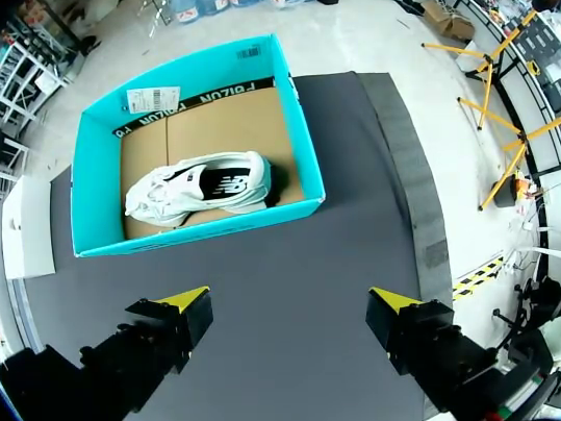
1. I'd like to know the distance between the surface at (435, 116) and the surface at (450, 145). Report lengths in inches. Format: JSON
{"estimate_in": 9.7}
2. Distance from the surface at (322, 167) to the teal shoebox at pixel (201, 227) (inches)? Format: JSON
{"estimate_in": 9.8}
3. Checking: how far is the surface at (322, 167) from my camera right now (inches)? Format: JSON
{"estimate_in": 15.5}
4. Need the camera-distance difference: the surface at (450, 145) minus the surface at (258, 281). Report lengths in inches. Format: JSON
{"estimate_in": 31.7}
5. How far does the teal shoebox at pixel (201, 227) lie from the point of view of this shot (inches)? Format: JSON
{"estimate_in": 9.3}
